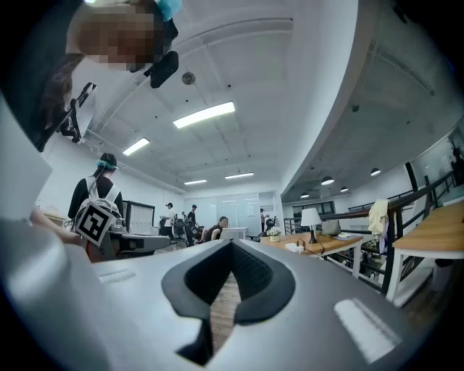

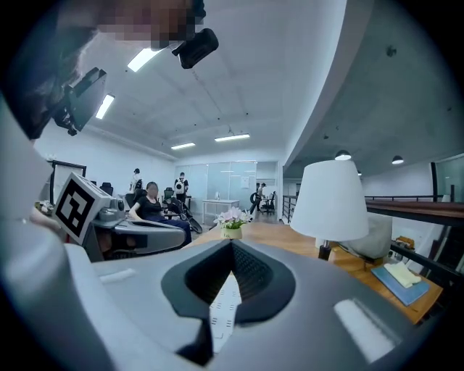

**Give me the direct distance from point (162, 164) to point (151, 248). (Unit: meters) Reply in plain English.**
Estimated: 5.87 metres.

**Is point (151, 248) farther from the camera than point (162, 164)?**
No.

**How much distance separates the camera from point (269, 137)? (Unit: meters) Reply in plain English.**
Roughly 4.04 metres.

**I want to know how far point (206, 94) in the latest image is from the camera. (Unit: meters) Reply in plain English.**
Around 2.47 metres.

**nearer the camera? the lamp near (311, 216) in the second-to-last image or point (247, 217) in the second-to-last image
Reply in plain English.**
It looks like the lamp near (311, 216) in the second-to-last image is nearer.

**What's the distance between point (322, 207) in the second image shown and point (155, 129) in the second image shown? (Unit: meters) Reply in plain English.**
About 5.63 metres.

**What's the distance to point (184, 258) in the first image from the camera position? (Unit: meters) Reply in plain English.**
That's 0.06 metres.

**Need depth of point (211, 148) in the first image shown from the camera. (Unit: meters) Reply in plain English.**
4.01 metres or so.

